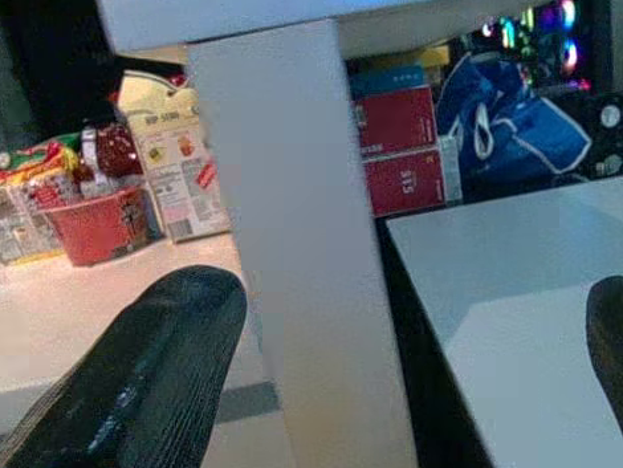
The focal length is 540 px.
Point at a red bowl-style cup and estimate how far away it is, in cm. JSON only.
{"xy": [105, 228], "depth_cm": 67.1}
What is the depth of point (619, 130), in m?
1.175
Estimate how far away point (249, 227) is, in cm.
34.5
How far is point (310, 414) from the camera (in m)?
0.395
